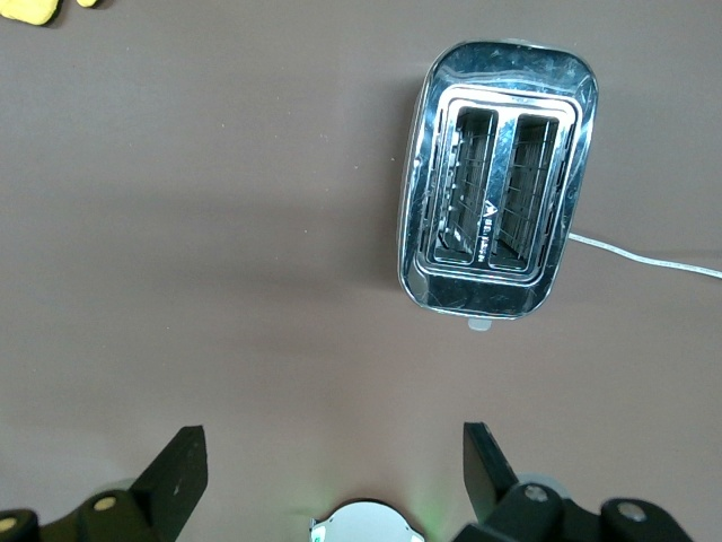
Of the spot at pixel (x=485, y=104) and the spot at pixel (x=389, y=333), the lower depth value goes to the spot at pixel (x=485, y=104).
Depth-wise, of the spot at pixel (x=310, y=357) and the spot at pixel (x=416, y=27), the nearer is the spot at pixel (x=416, y=27).
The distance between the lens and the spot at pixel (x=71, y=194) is 60.2 cm.
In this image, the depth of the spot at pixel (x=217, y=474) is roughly 71.5 cm.
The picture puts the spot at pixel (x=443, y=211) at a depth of 41.7 cm.
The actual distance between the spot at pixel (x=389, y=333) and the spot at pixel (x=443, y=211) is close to 26.2 cm.
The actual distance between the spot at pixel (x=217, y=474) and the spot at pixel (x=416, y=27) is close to 72.5 cm.
